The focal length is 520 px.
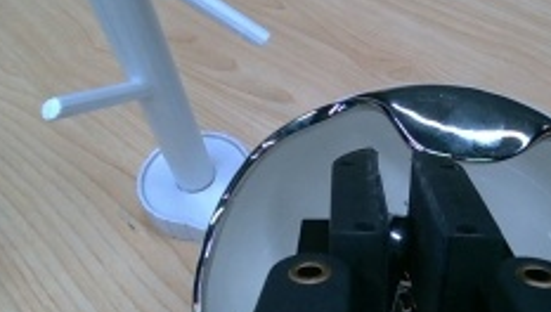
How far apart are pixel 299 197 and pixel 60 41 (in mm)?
262

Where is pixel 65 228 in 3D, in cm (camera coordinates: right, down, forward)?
(-10.6, 3.7, 27.9)

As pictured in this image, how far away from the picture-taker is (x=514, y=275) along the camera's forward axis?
67mm

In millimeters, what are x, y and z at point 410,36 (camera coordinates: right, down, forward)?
(89, -78, 331)

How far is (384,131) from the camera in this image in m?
0.150

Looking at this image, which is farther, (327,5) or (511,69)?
(327,5)

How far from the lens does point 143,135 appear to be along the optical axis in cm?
31.0

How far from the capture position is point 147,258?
25.9 centimetres

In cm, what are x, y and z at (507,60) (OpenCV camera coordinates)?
(14.4, -6.0, 30.6)

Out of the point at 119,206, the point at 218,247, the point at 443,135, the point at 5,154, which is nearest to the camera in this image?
the point at 443,135

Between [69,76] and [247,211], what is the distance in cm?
22.9

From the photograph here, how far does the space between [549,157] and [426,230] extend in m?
0.071

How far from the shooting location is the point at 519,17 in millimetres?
328

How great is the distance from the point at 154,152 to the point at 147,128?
38 millimetres

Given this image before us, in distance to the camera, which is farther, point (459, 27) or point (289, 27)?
point (289, 27)

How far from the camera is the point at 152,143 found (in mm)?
306

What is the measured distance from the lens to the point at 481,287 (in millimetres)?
73

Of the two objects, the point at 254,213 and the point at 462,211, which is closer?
the point at 462,211

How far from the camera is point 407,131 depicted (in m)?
0.138

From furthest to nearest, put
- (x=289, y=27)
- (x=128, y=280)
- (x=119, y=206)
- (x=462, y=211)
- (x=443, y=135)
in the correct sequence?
1. (x=289, y=27)
2. (x=119, y=206)
3. (x=128, y=280)
4. (x=443, y=135)
5. (x=462, y=211)

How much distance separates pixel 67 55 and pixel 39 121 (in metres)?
0.058

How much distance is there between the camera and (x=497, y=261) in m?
0.072

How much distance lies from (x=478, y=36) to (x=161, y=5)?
0.734 feet
